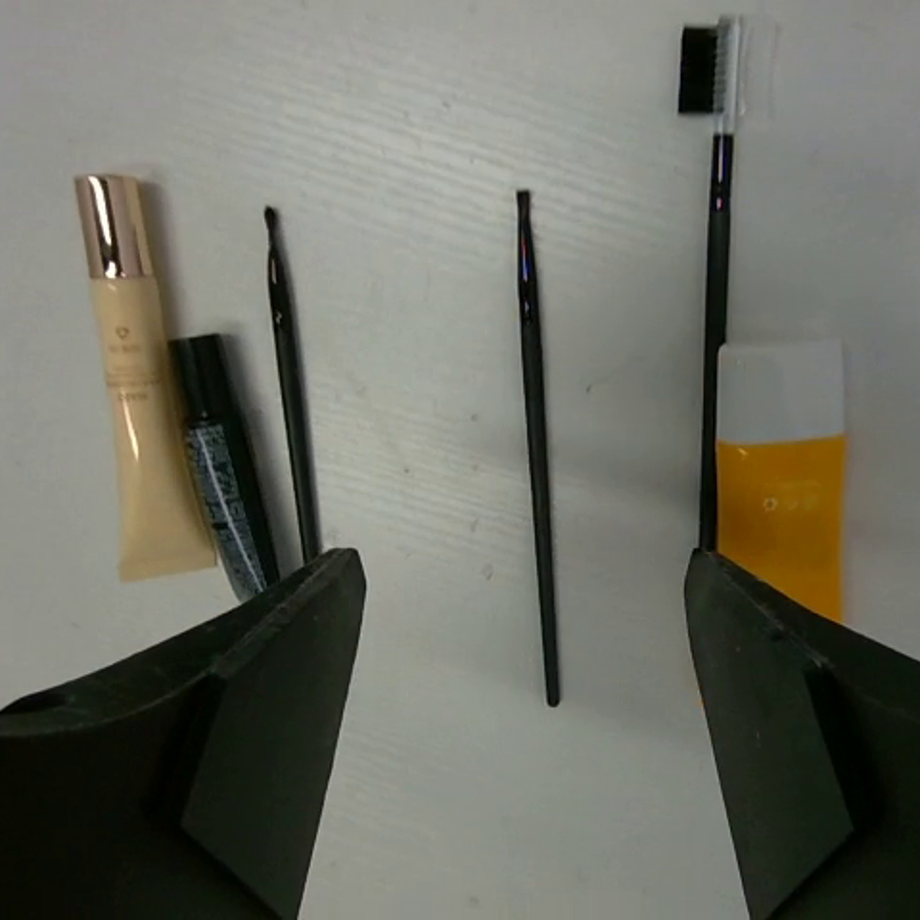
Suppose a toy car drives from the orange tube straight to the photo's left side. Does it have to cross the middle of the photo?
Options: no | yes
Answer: yes
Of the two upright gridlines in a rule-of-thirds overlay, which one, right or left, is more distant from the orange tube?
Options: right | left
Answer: left
